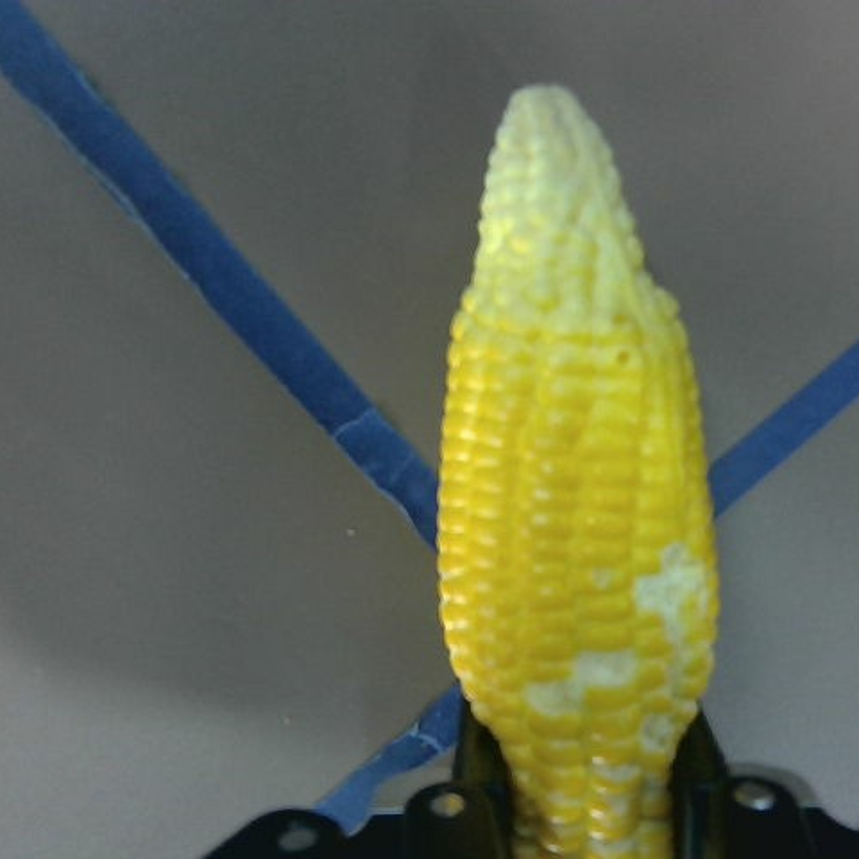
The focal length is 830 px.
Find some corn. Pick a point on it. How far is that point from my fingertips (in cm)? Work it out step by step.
Where the fingertips would meet: pixel (575, 730), depth ≈ 16.0 cm
Corn: pixel (580, 580), depth ≈ 11.4 cm
Forward = object depth − fingertip depth = 11.4 − 16.0 = -4.6 cm
Right of the fingertips ≈ -0.3 cm
Down from the fingertips ≈ -3.7 cm
Total distance = √(forward² + right² + down²) = √((-4.6)² + (-0.3)² + (-3.7)²) = 5.9 cm
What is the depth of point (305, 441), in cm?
14.9
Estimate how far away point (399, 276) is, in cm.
14.8
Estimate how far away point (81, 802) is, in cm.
15.6
